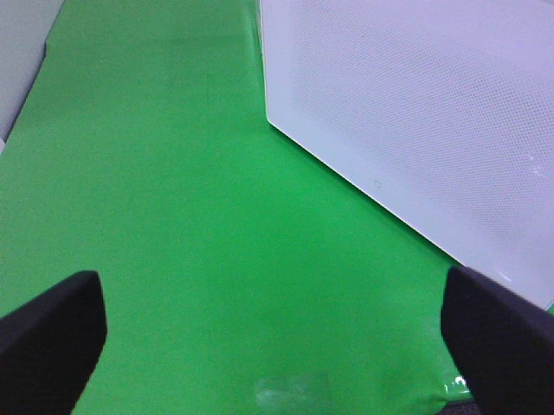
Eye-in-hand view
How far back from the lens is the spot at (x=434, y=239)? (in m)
0.409 metres
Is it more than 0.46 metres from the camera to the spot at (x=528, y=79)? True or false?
false
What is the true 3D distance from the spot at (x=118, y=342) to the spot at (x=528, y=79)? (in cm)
37.4 centimetres
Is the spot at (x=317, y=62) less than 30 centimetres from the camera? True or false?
false
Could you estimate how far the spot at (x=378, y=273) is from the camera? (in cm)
41.2 centimetres
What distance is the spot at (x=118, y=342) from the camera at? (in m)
0.380 metres
